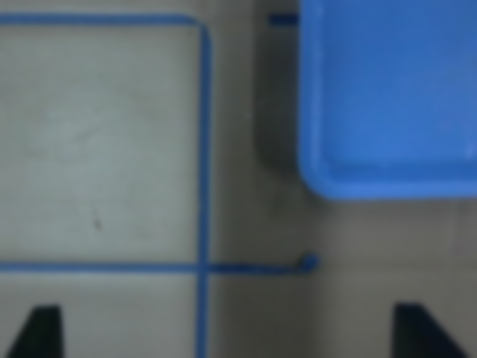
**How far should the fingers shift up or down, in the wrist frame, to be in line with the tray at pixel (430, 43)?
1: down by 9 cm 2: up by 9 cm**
2: up by 9 cm

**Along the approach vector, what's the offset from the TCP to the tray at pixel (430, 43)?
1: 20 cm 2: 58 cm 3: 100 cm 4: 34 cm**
4: 34 cm

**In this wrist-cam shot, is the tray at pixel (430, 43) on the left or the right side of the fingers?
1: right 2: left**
1: right

